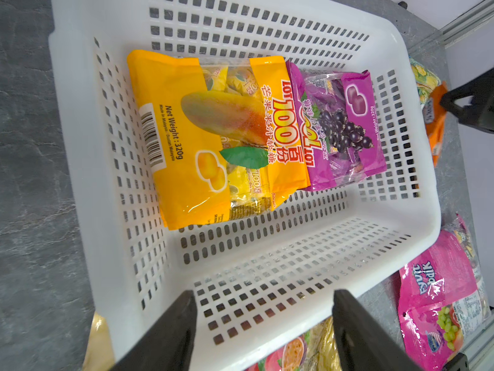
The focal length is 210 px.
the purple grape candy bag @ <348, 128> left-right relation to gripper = right
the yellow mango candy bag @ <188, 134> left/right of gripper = left
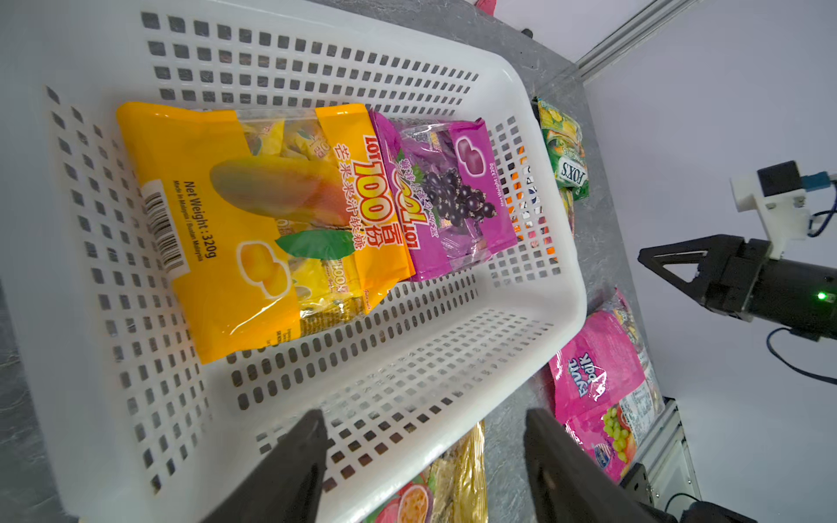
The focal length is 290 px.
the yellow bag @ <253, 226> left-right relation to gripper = left
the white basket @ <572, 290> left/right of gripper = right
